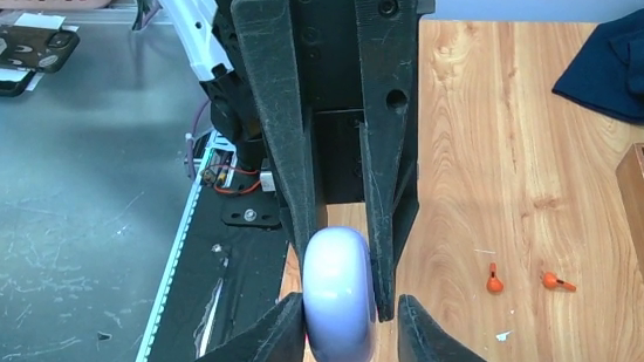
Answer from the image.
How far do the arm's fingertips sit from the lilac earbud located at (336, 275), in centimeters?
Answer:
Roughly 1.8 centimeters.
